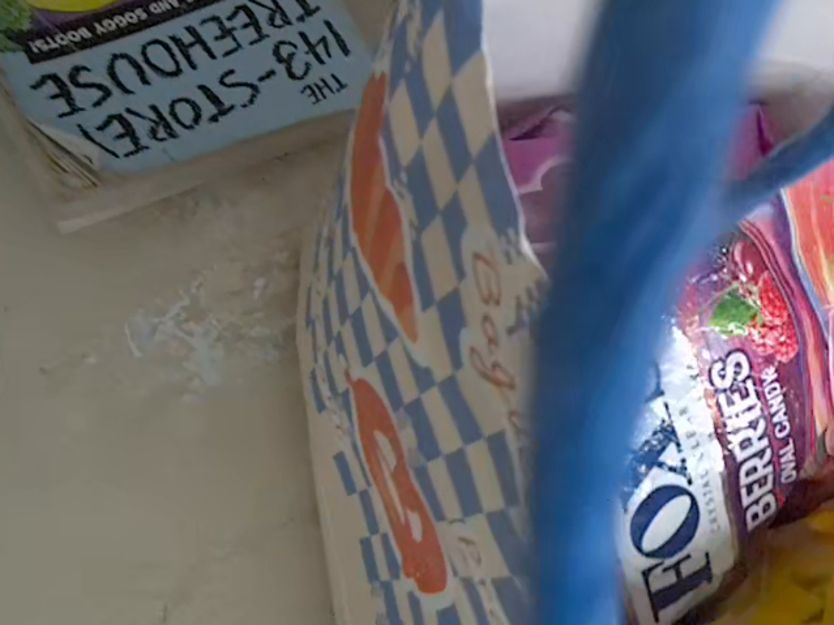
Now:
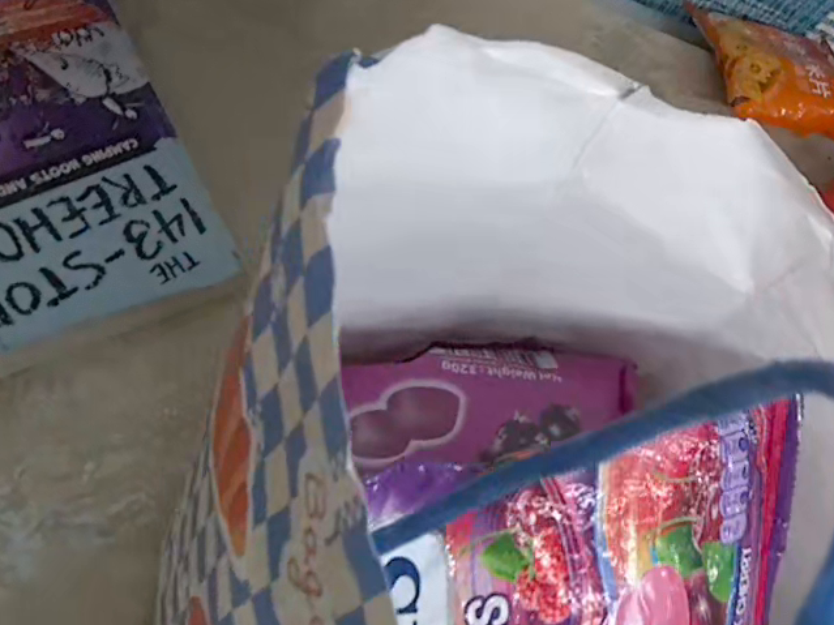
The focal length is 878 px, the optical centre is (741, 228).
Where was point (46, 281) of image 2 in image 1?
[204, 97]
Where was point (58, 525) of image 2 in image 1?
[236, 337]
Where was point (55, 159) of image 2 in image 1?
out of view
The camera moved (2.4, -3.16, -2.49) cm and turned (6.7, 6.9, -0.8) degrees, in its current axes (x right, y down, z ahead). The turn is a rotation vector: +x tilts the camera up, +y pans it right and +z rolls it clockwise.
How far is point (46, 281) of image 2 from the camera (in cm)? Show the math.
Same point in image 1: (204, 97)
Lens distortion: small, but non-square pixels can throw off triangulation
Depth by eye: about 33.8 cm
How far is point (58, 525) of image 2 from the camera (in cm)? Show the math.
Same point in image 1: (236, 337)
Lens distortion: small, but non-square pixels can throw off triangulation
Depth by eye: about 33.3 cm
